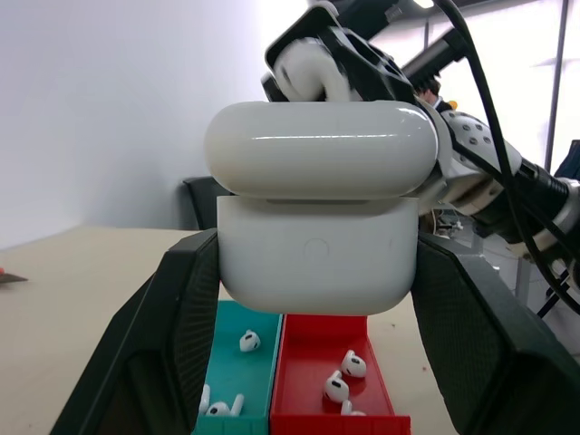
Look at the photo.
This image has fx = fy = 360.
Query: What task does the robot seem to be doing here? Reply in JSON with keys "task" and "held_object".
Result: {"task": "handling an earbud case, likely to sort or pack the earbuds from the bins", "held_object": "white earbud case"}
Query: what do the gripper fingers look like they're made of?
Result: They look like matte black plastic or rubber.
Query: Depth comparison between point (298, 330) and the case seen at (317, 231): which is farther?
Result: Point (298, 330)
Query: Estimate the camera's range to point (270, 105). In inches, please. Round it.
Result: About 3 inches
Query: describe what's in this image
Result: A black two-finger gripper holds a glossy white earbud case with its lid open over a pale table, with white earbuds in a teal bin and a red bin below and another robot arm behind.
